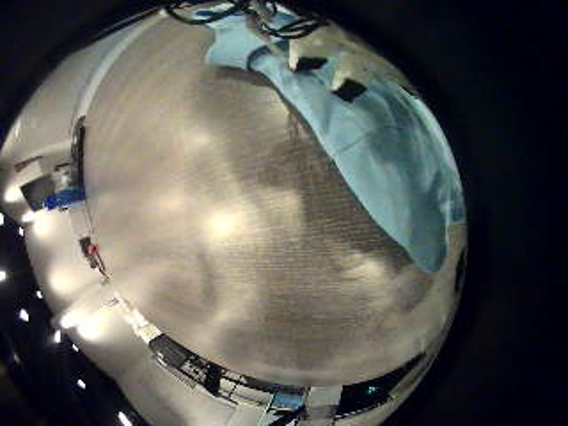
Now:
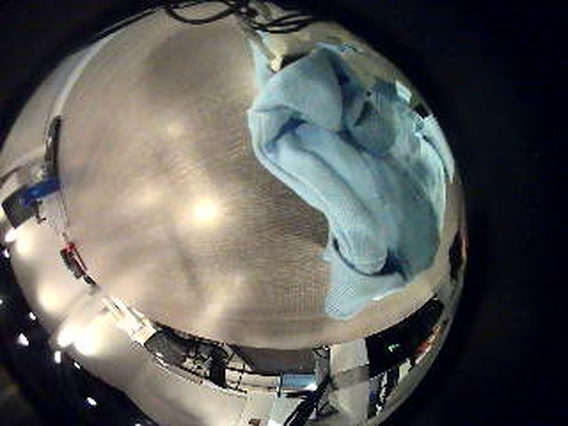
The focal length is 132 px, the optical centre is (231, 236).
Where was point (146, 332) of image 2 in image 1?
[151, 332]
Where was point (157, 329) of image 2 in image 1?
[163, 331]
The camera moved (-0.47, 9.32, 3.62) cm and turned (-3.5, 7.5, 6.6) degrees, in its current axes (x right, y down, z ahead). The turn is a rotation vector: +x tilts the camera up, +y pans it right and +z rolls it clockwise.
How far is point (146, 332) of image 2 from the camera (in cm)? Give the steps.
In image 1: (151, 332)
Lens distortion: too large to triangulate
Depth by eye ≈ 144.0 cm
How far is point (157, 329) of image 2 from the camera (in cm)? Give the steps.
In image 1: (163, 331)
Lens distortion: too large to triangulate
Depth by eye ≈ 94.1 cm
